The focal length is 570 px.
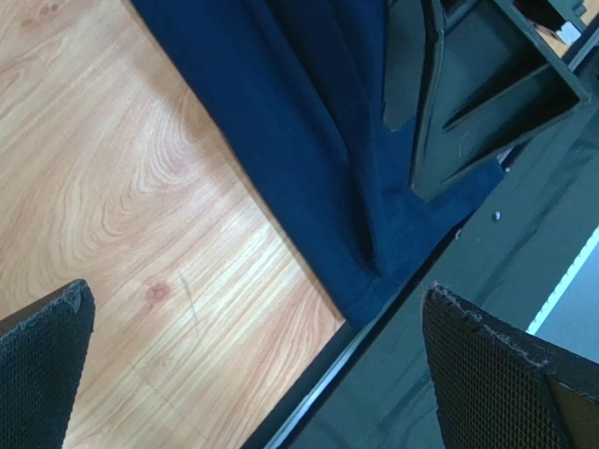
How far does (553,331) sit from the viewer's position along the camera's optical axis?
51.2cm

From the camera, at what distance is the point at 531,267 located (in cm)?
49.0

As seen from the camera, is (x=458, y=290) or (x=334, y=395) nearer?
(x=334, y=395)

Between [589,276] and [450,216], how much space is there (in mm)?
177

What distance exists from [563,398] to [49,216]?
0.28 meters

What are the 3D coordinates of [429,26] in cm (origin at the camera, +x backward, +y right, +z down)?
(-22.2, 4.9, -7.6)

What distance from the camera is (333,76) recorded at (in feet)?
1.21

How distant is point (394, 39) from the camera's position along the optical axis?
1.050 ft

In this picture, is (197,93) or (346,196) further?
(346,196)

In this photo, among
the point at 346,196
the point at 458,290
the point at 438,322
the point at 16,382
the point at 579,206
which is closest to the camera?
the point at 16,382

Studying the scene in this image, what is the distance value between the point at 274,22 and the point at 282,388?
0.24 meters

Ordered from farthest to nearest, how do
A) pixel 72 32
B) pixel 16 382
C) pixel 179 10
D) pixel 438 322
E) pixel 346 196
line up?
pixel 346 196 > pixel 179 10 > pixel 72 32 > pixel 438 322 > pixel 16 382

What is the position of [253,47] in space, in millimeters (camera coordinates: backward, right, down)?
(-347, -28, -108)

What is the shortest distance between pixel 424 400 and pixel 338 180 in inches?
7.35

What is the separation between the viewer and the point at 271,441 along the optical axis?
38.3 centimetres

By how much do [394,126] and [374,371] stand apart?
181mm

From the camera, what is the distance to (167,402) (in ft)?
1.12

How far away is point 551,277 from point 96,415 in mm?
385

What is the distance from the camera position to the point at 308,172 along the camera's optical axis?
373 mm

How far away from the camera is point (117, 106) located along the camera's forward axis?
1.022 feet

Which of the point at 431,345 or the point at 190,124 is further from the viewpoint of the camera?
the point at 190,124

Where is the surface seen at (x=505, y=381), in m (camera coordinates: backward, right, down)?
(-0.101, 0.035, 0.027)

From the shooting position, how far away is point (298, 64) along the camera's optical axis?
14.18 inches
